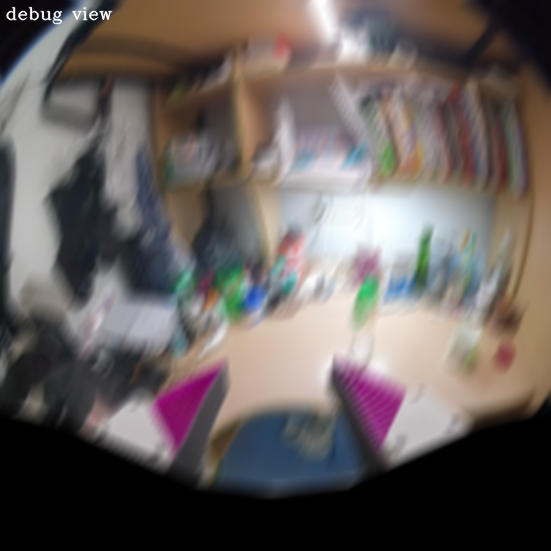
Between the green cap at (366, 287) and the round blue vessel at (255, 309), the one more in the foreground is the green cap.
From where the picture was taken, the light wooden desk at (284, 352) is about 25 inches away.
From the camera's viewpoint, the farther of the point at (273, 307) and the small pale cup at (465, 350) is the point at (273, 307).
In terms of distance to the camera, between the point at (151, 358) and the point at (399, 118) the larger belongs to the point at (151, 358).
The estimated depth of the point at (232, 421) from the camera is 18 inches.
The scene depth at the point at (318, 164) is 26 inches.
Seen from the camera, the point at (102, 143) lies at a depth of 19 inches.
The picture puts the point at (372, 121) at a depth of 21 inches.
